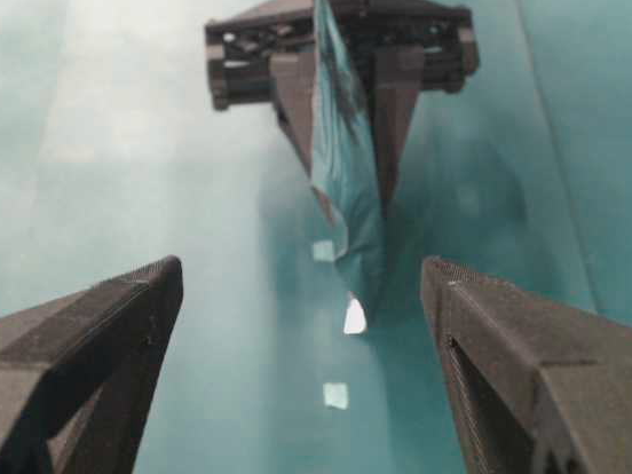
delta depth the surface at 528,89 vs the surface at 589,389? Measure in metres. Round it.
Answer: 0.40 meters
delta depth the bag at 342,156 vs the surface at 574,400? Measure in metres. Round it.
Answer: 0.21 meters
delta depth the surface at 113,396 vs the surface at 586,453? Measure in metres. Round it.
Answer: 0.05 meters
I want to know how far the surface at 112,149 is from the camera. Measure in metres. Round it.
Answer: 0.46 meters
How far does the bag at 342,156 sit from the surface at 96,461? Measure in metres. Round it.
Answer: 0.19 meters
does the surface at 96,461 sit further than 0.08 meters away from the lens
Answer: yep
